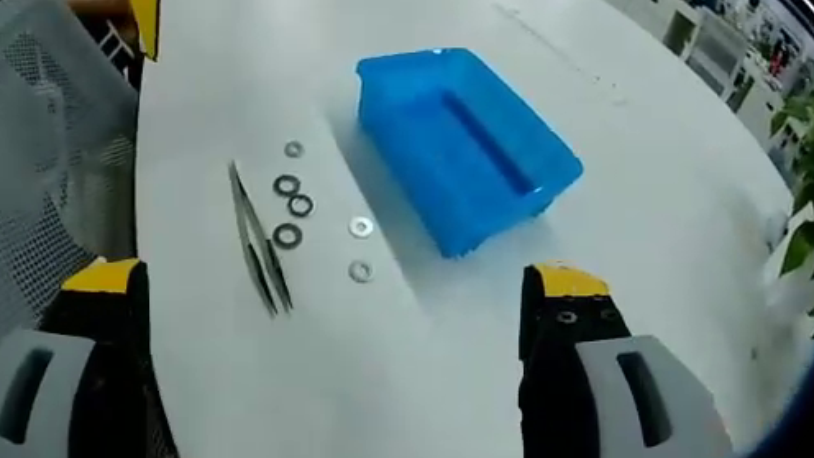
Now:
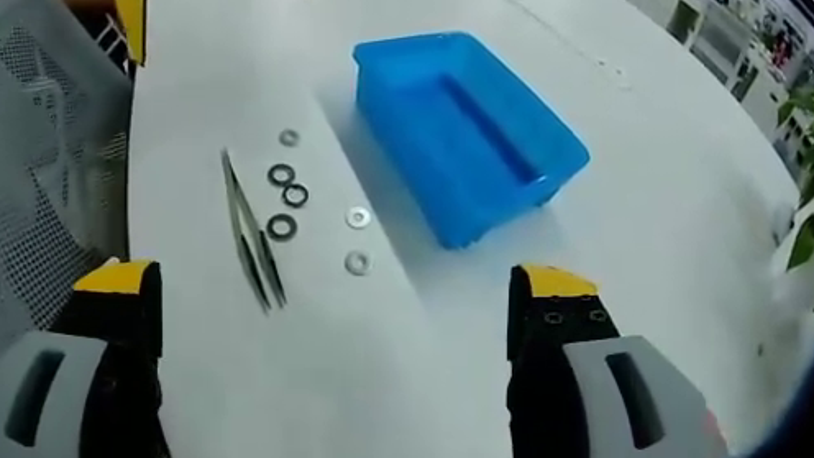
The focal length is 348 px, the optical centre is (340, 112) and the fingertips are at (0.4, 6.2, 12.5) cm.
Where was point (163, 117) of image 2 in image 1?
[169, 127]
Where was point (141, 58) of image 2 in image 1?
[154, 51]
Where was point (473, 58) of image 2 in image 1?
[471, 73]
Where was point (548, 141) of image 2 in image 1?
[544, 154]
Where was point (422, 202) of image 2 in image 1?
[423, 212]
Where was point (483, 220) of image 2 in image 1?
[481, 230]
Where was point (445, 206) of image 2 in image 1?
[445, 216]
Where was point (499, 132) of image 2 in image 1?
[497, 145]
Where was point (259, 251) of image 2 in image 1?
[266, 259]
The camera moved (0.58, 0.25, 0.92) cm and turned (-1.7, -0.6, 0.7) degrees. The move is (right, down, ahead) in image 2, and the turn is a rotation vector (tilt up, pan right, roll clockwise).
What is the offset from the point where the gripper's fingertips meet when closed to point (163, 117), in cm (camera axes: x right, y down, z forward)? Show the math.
In image 1: (169, 127)
Lens distortion: too large to triangulate
Depth ≈ 27.0 cm
Right of the camera ≈ -15.1 cm
Down from the camera ≈ 0.4 cm
Offset = (right, down, depth) − fingertips = (-15.1, 0.4, 27.0) − (0.4, 6.2, 12.5) = (-15.5, -5.8, 14.5) cm
Between the fingers? no
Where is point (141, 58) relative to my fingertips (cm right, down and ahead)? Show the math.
In image 1: (154, 51)
Lens distortion: too large to triangulate
Depth ≈ 19.3 cm
Right of the camera ≈ -12.5 cm
Down from the camera ≈ -3.5 cm
Offset = (right, down, depth) − fingertips = (-12.5, -3.5, 19.3) − (0.4, 6.2, 12.5) = (-12.9, -9.7, 6.8) cm
Between the fingers? no
